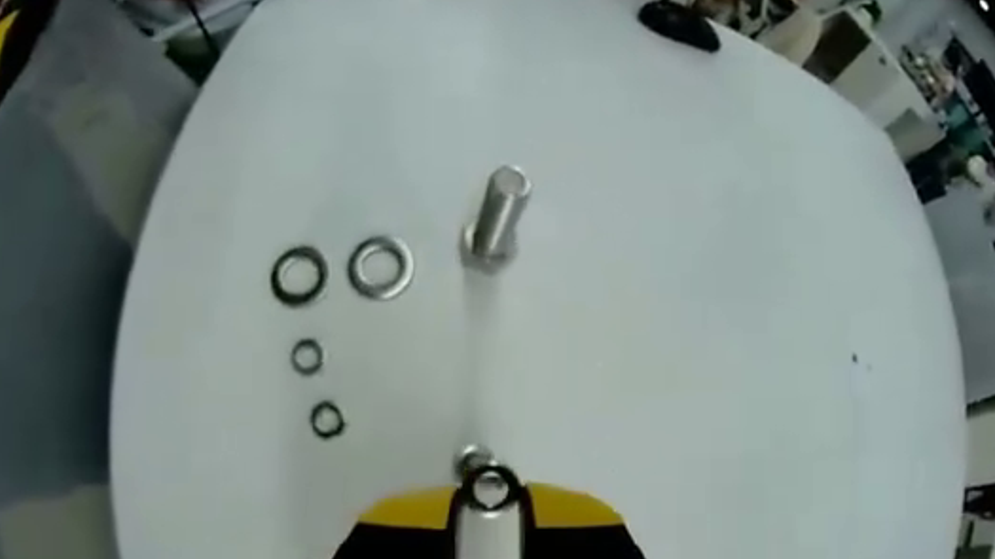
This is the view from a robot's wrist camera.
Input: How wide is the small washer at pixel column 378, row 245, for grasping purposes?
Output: Approximately 1.4 inches.
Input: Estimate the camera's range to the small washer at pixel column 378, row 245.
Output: Approximately 8.5 inches.
